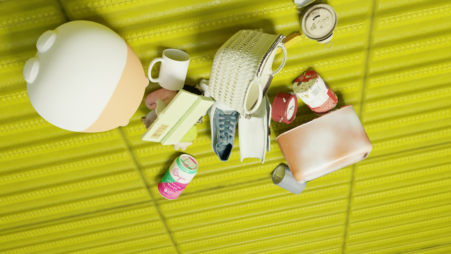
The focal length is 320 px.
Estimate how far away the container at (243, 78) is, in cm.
83.0
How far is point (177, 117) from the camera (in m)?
0.868
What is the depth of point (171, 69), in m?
0.849
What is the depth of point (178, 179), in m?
1.101
